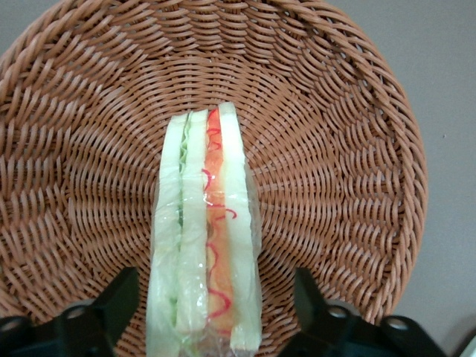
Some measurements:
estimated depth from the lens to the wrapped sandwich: 121 mm
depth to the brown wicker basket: 209 mm
